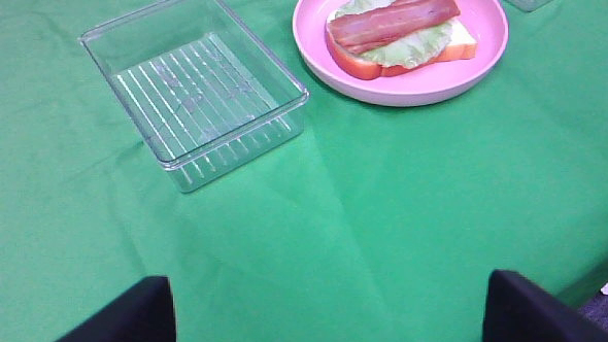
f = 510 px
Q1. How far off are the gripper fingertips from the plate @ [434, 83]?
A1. Around 40.1 centimeters.

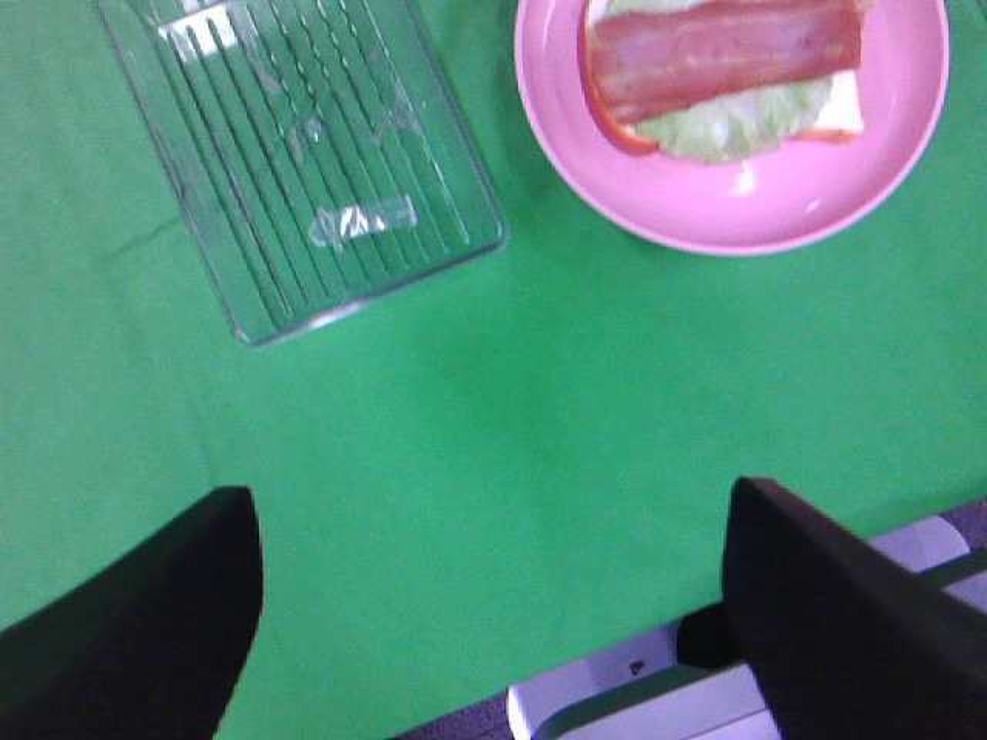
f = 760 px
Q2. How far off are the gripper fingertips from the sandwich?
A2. Around 31.0 centimeters.

